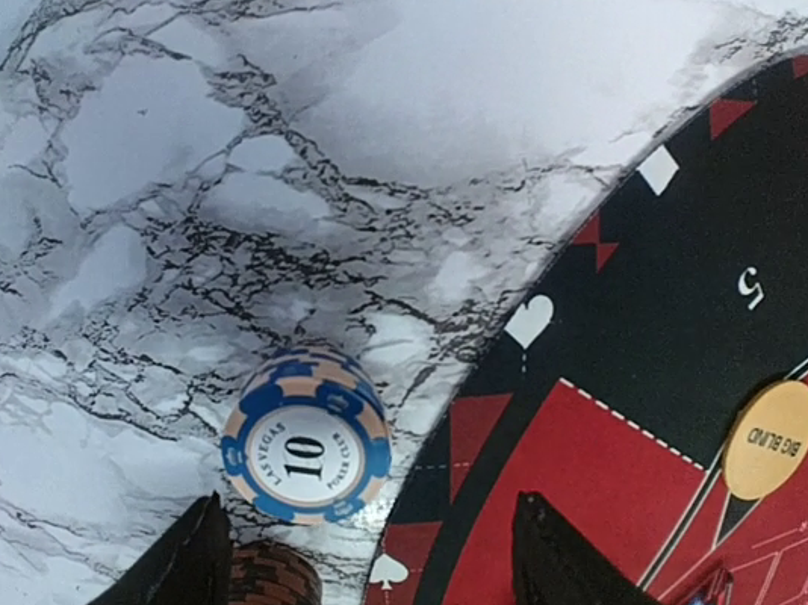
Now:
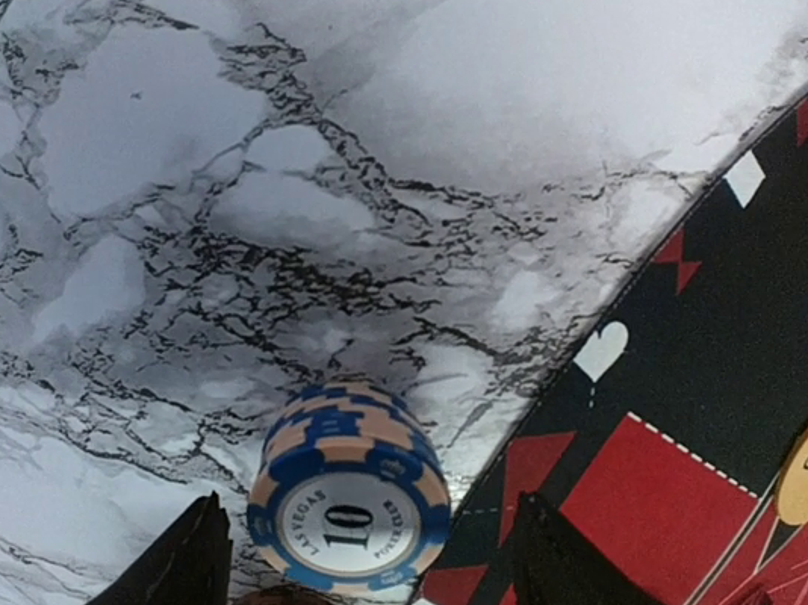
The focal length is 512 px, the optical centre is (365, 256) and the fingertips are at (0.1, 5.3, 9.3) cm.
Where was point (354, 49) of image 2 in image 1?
[314, 73]
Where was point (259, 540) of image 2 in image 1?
[232, 470]
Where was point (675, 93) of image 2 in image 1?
[589, 99]
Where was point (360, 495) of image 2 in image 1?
[314, 427]
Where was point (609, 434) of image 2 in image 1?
[543, 398]
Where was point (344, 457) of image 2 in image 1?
[299, 392]
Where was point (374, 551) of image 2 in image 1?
[327, 481]
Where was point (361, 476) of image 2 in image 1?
[313, 409]
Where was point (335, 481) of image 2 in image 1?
[292, 414]
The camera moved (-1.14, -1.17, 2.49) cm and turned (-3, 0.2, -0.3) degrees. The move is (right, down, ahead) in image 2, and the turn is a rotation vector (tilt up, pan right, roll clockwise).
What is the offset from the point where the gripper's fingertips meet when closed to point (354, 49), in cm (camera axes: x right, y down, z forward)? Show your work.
Match in image 1: (314, 73)
Lens distortion: small
Corrected for the turn = (314, 73) rotated by (3, -0.2, 0.3) degrees = (312, 42)
Shift in x = 312 - 354 = -42 px
Pixels from centre = 312 - 365 = -53 px
Depth = (focal length * move right - pixels from centre * move ahead) / shift = (512 * (-1.14) - (-53) * 2.49) / (-42) = (-583.68 - (-131.97)) / (-42) = -451.71 / (-42) = 10.8 cm
Right of the camera: about -0.2 cm
Down from the camera: about -4.6 cm
From the fingertips = (right, down, depth) - fingertips = (-0.2, -4.6, 10.8) - (0.1, 5.3, 9.3) = (-0.3, -9.9, 1.5) cm
Is that point where the fingertips would close? no
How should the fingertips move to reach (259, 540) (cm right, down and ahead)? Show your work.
Match in image 1: (232, 470)
Lens distortion: too large to triangulate
Depth: about 9.1 cm
Right of the camera: about -2.1 cm
Down from the camera: about 5.7 cm
From the fingertips = (right, down, depth) - fingertips = (-2.1, 5.7, 9.1) - (0.1, 5.3, 9.3) = (-2.2, 0.4, -0.2) cm
Is that point where the fingertips would close? maybe
